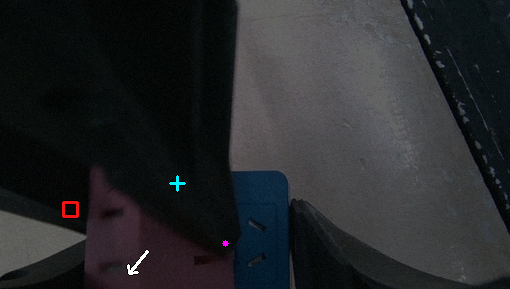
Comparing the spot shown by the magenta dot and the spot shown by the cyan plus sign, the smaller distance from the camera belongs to the spot shown by the cyan plus sign.
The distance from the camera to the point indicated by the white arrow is 0.072 meters.
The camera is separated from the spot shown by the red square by 0.077 meters.
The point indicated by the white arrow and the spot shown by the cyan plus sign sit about 0.024 meters from each other.
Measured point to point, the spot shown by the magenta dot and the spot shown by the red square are 0.044 meters apart.
